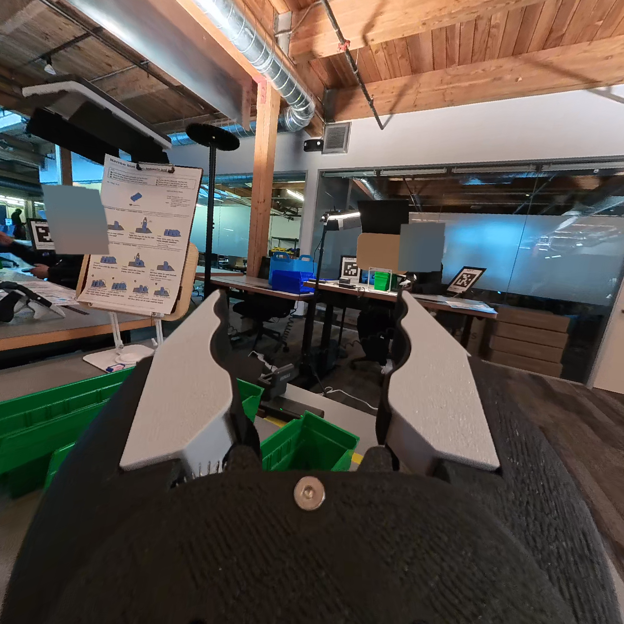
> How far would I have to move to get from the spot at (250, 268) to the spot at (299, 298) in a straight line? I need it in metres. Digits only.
1.41
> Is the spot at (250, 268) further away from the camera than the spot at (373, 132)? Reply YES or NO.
NO
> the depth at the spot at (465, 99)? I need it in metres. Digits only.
3.08
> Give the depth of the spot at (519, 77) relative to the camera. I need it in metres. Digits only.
2.83
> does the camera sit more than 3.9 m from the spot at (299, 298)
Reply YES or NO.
NO
